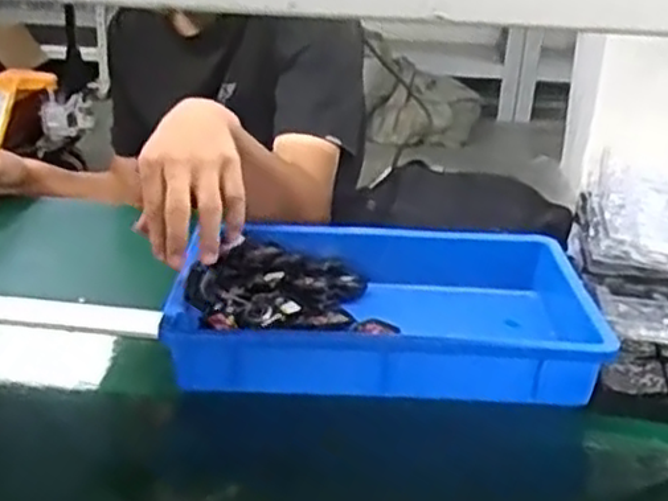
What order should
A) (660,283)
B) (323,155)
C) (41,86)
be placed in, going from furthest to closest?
(41,86)
(323,155)
(660,283)

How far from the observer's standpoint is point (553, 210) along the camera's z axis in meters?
0.983

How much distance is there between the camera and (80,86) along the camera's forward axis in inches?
106.76

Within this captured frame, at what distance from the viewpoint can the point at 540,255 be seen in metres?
0.909

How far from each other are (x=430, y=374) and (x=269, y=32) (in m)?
0.569

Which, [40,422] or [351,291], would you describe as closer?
[351,291]

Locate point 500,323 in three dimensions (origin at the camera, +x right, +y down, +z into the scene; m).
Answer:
(0.162, 0.071, 0.869)

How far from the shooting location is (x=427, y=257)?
0.931 meters

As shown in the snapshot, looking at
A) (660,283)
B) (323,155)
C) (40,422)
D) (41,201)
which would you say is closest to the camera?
(660,283)

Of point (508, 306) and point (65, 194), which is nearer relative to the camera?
point (508, 306)

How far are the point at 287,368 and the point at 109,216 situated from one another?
27.94 inches

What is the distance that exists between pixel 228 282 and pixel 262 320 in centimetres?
9.1

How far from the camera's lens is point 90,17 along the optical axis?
264.3 centimetres

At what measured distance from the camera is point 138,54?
119.9 cm

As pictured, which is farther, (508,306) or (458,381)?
(508,306)

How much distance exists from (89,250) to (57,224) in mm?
93

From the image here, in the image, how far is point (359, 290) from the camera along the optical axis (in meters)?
0.886

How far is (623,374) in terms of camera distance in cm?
75.9

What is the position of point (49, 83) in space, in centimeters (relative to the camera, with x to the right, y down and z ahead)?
(-90.3, -52.9, 277.7)

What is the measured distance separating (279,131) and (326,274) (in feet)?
0.771

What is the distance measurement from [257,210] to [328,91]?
21.6 centimetres

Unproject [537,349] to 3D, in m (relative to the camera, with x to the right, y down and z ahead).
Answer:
(0.163, 0.079, 0.711)

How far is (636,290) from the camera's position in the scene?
2.794ft
